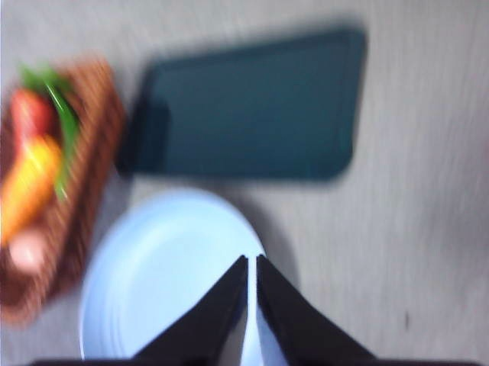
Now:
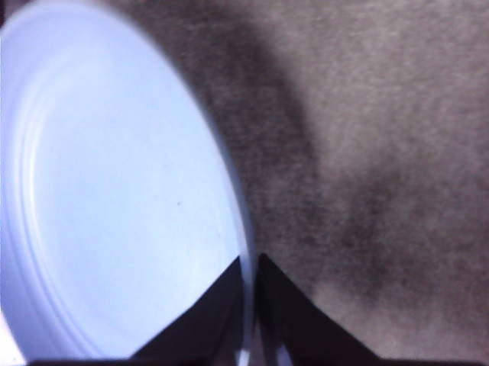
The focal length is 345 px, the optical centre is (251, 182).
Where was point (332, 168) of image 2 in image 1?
[297, 279]
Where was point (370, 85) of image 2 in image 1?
[312, 244]
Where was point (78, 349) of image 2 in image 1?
out of view
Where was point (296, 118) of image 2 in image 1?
[281, 256]
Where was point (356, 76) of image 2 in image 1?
[306, 240]
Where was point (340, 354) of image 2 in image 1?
on the gripper
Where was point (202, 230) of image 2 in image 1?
hidden
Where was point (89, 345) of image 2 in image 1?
out of view
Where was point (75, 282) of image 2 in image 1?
hidden
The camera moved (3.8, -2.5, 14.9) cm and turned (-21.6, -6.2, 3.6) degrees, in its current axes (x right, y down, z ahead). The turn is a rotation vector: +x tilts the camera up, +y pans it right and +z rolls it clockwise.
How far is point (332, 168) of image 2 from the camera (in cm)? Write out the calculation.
In image 1: (297, 279)
Lens distortion: small
With the camera's turn undone = (297, 279) rotated by (21.6, 6.2, -3.6) degrees = (336, 143)
Shift in y = 143 - 168 = -25 px
Pixels from centre = 143 - 182 = -39 px
Depth = (focal length * move down - pixels from centre * move ahead) / shift = (345 * (-2.5) - (-39) * 14.9) / (-25) = (-862.5 - (-581.1)) / (-25) = -281.4 / (-25) = 11.3 cm
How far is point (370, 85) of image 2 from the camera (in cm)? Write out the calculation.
In image 1: (312, 244)
Lens distortion: small
With the camera's turn undone = (312, 244) rotated by (21.6, 6.2, -3.6) degrees = (352, 107)
Shift in y = 107 - 85 = 22 px
Pixels from centre = 107 - 182 = -75 px
Depth = (focal length * move down - pixels from centre * move ahead) / shift = (345 * (-2.5) - (-75) * 14.9) / 22 = (-862.5 - (-1117.5)) / 22 = 255 / 22 = 11.6 cm
